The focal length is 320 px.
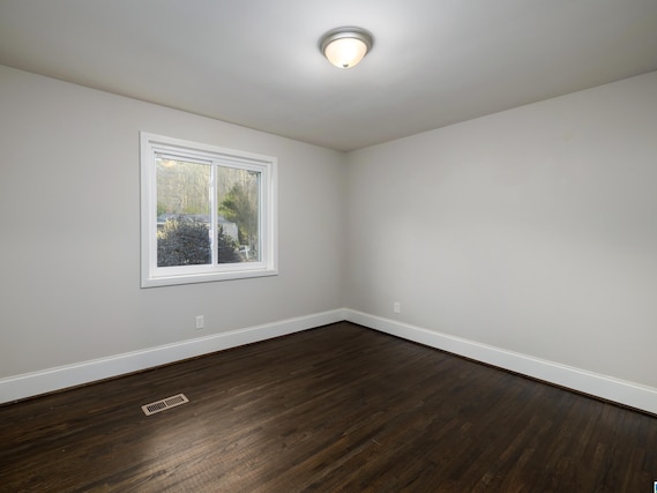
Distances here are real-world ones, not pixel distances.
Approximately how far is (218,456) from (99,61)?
9.21ft

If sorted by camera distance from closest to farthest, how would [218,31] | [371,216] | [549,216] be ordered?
[218,31] < [549,216] < [371,216]

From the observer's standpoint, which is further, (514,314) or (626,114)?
(514,314)

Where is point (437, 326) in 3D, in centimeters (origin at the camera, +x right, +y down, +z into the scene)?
(125, 93, 380)

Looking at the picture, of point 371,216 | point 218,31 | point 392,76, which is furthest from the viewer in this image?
point 371,216

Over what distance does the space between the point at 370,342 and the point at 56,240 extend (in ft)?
10.9

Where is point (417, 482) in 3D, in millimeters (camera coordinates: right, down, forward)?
(468, 1252, 1733)

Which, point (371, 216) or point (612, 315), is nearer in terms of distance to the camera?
point (612, 315)

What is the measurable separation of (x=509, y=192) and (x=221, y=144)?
3.03m

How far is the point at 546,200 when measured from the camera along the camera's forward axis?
3.01 metres

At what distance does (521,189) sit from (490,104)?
0.86 m

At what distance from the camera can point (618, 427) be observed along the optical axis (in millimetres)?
2309

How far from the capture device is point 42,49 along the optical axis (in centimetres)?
210

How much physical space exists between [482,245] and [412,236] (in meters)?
0.83

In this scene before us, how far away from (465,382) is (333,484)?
5.68 ft

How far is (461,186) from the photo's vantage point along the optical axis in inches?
141

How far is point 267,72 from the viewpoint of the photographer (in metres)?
2.44

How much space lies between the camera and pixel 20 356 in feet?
7.80

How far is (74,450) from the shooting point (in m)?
1.86

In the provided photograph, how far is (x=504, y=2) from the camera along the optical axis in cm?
176

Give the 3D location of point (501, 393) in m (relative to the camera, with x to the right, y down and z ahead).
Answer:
(1.44, 1.22, 2.75)

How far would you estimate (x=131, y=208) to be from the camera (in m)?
2.90

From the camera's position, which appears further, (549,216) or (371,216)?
(371,216)
